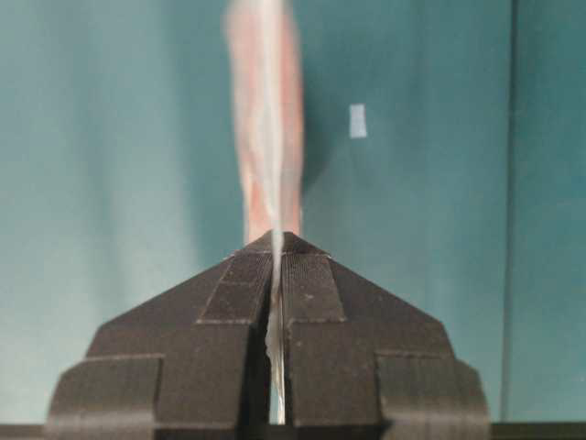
Operator: What distance is there between the spot at pixel (386, 72) and the spot at pixel (303, 36)?
(A) 5.0 cm
(B) 22.9 cm
(C) 10.8 cm
Robot: (A)
Operator: By how much does the camera's distance to the spot at pixel (581, 305) exceed its distance to the spot at pixel (330, 363)?
(A) 16.7 cm
(B) 30.5 cm
Robot: (B)
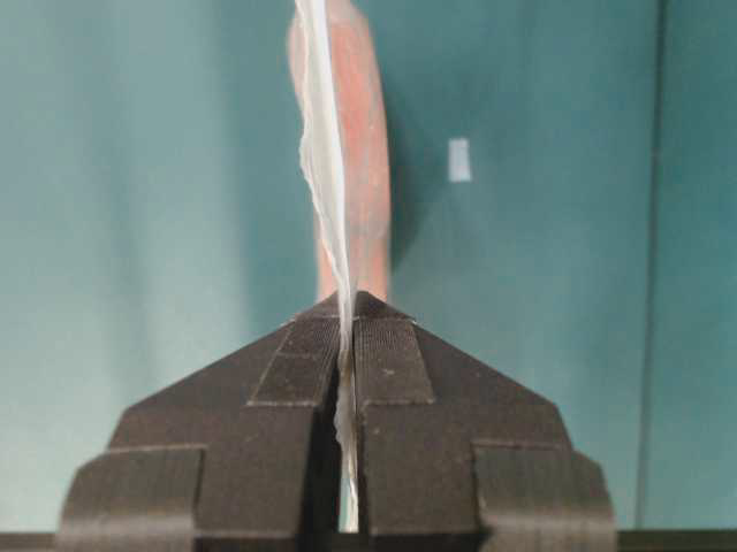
Operator: What distance is there between the spot at pixel (417, 370) and the spot at pixel (679, 504)?
(A) 35.3 cm
(B) 147.3 cm
(C) 72.1 cm
(D) 17.3 cm
Robot: (A)
Operator: By how much does the camera's distance to the spot at pixel (58, 497) exceed its distance to the spot at pixel (449, 413)?
(A) 13.5 cm
(B) 29.2 cm
Robot: (B)
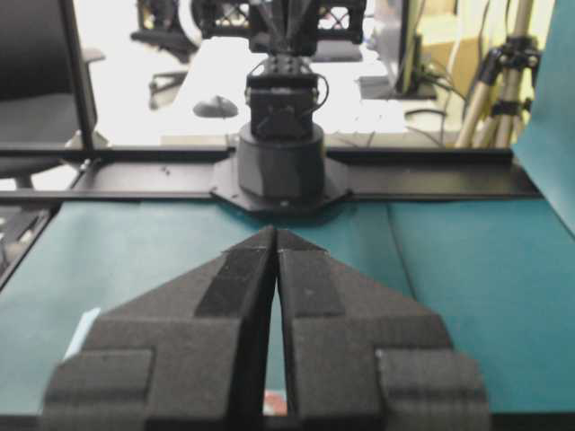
Operator: What distance is there between the spot at pixel (299, 319) and the spot at pixel (22, 43)?
(A) 183.2 cm
(B) 89.4 cm
(C) 21.3 cm
(D) 43.6 cm
Robot: (A)
